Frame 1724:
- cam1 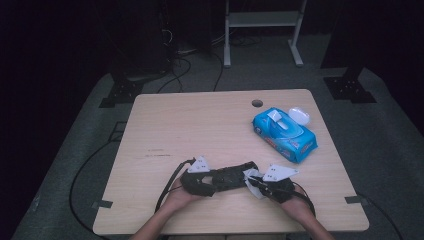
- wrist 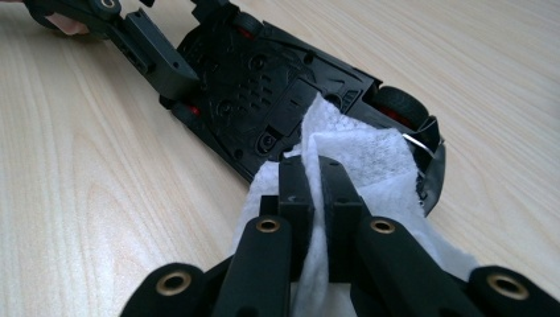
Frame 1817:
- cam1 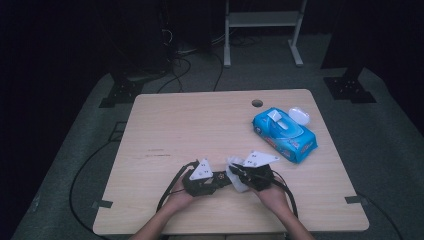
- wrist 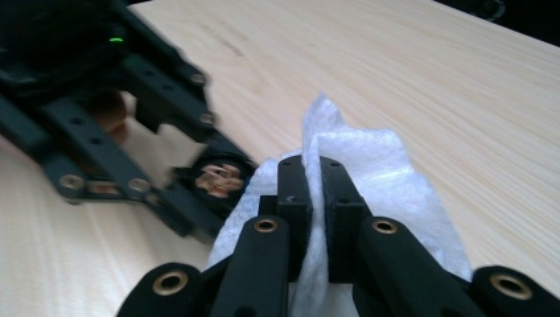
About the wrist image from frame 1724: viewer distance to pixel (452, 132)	18.8 centimetres
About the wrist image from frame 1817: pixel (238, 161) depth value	13.5 centimetres
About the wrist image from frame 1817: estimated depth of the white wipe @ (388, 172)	14.4 centimetres
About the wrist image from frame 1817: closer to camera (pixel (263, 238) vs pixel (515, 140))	pixel (263, 238)
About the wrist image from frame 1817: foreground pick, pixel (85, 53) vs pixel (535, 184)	pixel (85, 53)
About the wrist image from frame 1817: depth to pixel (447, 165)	21.6 centimetres
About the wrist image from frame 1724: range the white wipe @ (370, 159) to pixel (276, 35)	9.0 centimetres
